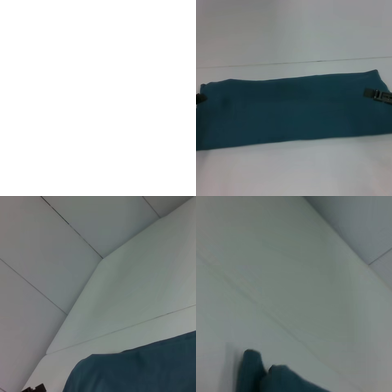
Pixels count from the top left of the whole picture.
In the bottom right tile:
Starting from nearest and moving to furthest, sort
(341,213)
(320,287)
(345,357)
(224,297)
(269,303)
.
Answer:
(224,297), (269,303), (345,357), (320,287), (341,213)

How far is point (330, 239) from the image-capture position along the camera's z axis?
82.5 centimetres

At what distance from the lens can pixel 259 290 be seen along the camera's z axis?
38.3 cm

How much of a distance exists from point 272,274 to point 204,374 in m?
0.213

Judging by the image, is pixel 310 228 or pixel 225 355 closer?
pixel 225 355

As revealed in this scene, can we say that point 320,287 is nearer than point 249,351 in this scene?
No

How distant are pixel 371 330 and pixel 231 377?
410 mm

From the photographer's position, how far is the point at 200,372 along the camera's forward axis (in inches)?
9.44

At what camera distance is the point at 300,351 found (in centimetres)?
37.2

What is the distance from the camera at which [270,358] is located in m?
0.317

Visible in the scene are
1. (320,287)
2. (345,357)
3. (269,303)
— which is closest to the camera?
(269,303)

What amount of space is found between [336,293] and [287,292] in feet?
0.585

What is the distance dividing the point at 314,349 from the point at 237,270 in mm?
121

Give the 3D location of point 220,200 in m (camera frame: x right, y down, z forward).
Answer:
(-0.091, -0.116, 0.449)

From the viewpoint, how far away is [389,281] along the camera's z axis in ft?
3.373

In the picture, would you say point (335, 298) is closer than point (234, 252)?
No

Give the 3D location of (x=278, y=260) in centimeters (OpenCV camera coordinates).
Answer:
(-2.0, -4.5, 48.5)

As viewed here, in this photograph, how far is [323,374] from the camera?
382 mm

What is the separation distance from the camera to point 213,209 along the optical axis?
41.6 cm

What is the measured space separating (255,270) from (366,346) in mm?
238

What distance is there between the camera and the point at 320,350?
41.4 cm

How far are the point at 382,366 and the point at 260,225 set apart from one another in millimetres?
273

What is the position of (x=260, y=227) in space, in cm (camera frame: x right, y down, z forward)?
(-4.7, -9.2, 50.5)
